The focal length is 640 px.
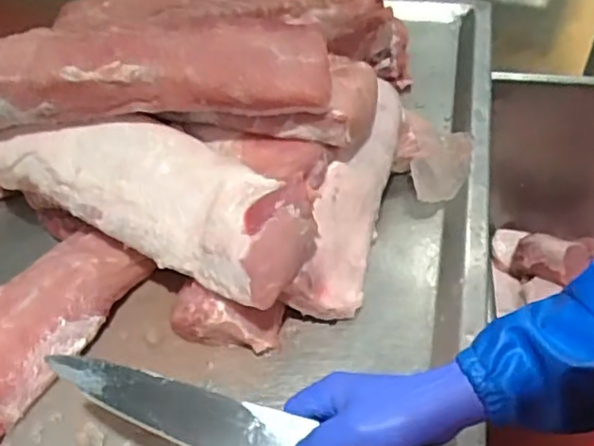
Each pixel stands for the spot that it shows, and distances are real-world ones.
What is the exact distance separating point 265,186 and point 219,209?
0.169 ft

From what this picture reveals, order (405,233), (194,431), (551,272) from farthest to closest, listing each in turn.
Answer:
(551,272)
(405,233)
(194,431)

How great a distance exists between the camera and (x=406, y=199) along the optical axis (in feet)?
2.656

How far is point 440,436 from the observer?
18.02 inches

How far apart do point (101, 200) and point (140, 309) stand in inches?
5.01

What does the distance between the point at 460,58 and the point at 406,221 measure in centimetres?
41.1

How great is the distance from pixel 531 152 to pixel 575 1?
0.730 m

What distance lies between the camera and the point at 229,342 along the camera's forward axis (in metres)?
0.670

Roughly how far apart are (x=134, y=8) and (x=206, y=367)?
51.1 centimetres

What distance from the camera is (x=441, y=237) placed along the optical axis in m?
0.770

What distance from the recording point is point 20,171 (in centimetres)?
70.0

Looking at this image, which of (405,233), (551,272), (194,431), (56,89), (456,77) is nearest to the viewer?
(194,431)

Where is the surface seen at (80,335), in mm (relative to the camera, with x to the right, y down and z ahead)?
(-226, 118, 653)

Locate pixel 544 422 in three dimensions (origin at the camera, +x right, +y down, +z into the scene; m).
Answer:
(0.165, 0.133, 0.434)

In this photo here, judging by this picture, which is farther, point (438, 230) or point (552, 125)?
point (552, 125)

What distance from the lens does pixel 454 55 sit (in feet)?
3.511

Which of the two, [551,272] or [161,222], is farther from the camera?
[551,272]

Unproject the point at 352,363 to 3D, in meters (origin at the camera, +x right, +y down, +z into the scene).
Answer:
(0.057, 0.144, 0.659)

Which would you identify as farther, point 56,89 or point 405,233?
point 405,233

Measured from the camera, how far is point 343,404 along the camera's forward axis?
0.460 metres

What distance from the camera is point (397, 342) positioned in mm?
667

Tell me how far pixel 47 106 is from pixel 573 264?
1.043 meters

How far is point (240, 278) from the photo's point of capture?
1.989ft
